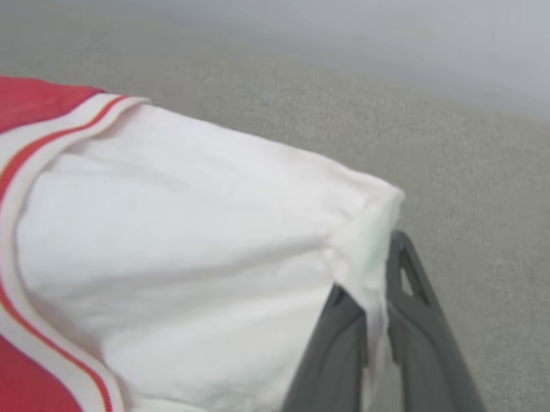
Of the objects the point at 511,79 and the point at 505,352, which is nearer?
the point at 505,352

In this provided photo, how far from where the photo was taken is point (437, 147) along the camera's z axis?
28.9 centimetres

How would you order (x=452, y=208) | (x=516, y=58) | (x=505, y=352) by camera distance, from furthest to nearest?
(x=516, y=58)
(x=452, y=208)
(x=505, y=352)

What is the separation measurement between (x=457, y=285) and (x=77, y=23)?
34.1 centimetres

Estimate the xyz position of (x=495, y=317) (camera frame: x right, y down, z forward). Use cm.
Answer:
(13.2, 6.8, 22.3)

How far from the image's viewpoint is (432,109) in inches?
12.38

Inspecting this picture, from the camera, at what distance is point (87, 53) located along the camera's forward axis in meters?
0.33

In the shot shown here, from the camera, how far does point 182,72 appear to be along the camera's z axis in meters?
0.32

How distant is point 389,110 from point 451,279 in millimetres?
144

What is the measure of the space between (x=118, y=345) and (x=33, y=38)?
0.900 ft

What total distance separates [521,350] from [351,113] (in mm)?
201

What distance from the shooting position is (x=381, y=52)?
0.48 meters

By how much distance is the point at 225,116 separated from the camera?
0.979ft

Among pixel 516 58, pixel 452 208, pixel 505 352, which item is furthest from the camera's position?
pixel 516 58

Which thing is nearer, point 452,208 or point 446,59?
point 452,208

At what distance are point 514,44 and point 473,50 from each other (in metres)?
0.04

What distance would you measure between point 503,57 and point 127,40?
374 millimetres

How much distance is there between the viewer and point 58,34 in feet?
1.13

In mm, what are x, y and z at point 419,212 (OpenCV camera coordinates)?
(95, 4, 259)

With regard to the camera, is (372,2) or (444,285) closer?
(444,285)

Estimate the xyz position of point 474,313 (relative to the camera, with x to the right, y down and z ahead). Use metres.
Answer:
(0.118, 0.065, 0.225)

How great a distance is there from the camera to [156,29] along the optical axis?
35.2cm

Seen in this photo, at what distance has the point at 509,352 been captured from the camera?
21.3 cm
